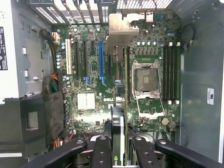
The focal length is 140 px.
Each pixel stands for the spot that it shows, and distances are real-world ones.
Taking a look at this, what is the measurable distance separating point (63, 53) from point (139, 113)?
0.240 m

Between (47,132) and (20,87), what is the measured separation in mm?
95

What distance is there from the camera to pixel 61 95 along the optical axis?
32.8 cm

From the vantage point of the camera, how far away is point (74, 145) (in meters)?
0.093

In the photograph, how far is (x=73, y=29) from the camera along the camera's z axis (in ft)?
1.134

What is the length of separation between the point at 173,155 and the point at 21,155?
25.1 centimetres

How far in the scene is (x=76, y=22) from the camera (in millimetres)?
332

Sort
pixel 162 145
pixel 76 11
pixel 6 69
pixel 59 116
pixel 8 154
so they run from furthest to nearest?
pixel 59 116
pixel 76 11
pixel 8 154
pixel 6 69
pixel 162 145

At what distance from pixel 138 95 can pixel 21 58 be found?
263mm

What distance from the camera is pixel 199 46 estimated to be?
28.3 centimetres

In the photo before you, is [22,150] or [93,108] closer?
[22,150]

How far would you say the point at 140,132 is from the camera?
376 mm

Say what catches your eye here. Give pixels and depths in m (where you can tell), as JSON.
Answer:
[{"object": "green motherboard", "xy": [91, 70], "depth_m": 0.356}, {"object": "open CPU socket", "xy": [147, 78], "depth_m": 0.360}, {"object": "open computer case", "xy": [199, 70], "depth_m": 0.284}, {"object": "small green logo", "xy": [116, 158]}, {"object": "gpu", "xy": [119, 118], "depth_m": 0.133}]

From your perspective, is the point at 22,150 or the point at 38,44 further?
the point at 38,44

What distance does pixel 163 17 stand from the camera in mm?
344

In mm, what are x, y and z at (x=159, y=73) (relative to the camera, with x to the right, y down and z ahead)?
(124, -31, 360)

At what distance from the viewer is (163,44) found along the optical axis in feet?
1.152

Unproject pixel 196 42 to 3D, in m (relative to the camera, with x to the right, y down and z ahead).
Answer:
(0.182, -0.093, 0.293)
